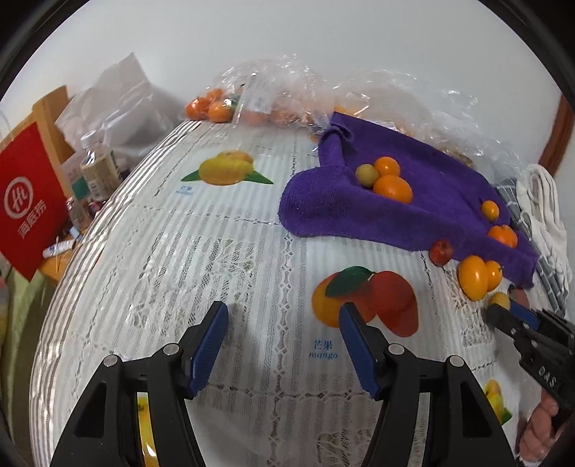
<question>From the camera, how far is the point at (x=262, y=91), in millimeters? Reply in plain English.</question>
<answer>In this image, the depth of the point at (x=262, y=91) is roughly 252 millimeters.</answer>
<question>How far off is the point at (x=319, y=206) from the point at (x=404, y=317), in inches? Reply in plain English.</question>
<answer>The point at (x=404, y=317) and the point at (x=319, y=206) are 4.0 inches apart.</answer>
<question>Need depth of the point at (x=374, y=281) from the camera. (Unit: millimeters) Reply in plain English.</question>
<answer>From where the picture was taken, the point at (x=374, y=281) is about 150 millimeters away.</answer>
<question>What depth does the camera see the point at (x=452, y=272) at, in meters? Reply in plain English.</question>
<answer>The distance from the camera to the point at (x=452, y=272) is 0.166 meters.</answer>
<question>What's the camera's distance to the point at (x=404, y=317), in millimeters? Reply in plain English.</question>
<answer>The point at (x=404, y=317) sits 134 millimeters from the camera.</answer>
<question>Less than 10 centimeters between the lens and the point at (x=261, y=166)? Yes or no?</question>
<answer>no</answer>
